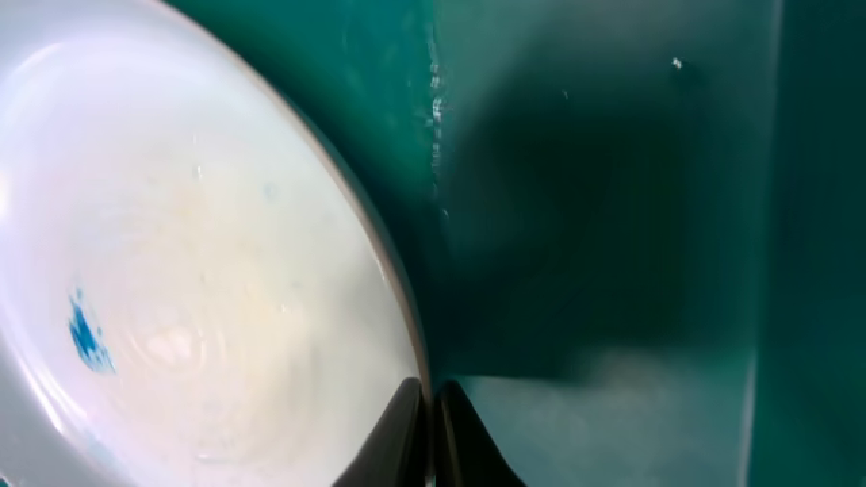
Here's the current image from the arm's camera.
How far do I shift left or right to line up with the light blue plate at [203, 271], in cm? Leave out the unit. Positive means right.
-5.9
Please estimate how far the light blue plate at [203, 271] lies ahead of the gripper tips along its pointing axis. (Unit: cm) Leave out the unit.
2.8
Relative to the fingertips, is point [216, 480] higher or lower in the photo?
lower
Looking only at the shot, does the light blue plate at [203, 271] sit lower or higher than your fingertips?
higher
